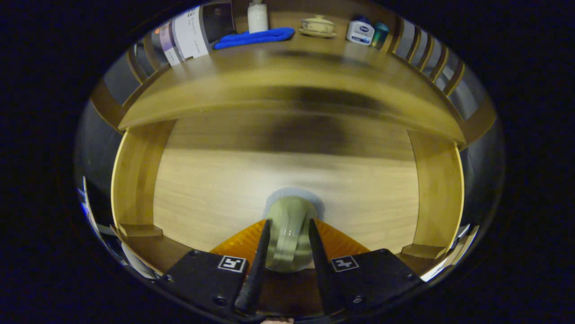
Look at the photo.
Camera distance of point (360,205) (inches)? 7.2
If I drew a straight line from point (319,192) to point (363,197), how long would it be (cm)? 6.6
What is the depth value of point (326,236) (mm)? 105
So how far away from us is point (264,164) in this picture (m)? 0.205
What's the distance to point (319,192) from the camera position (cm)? 19.1
